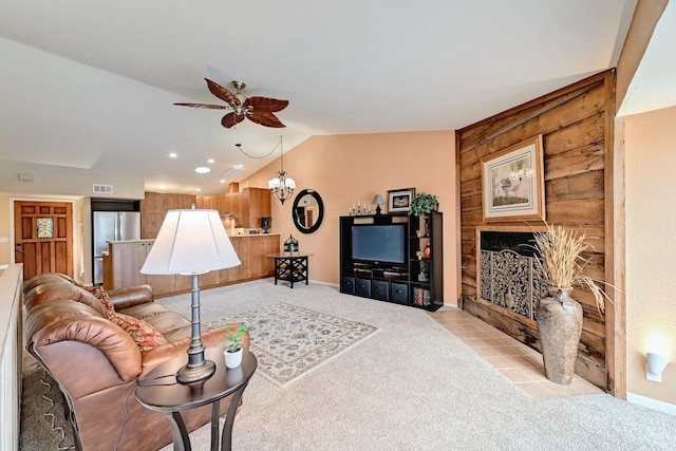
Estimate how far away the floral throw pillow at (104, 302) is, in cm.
252.0
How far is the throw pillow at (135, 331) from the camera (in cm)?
176.7
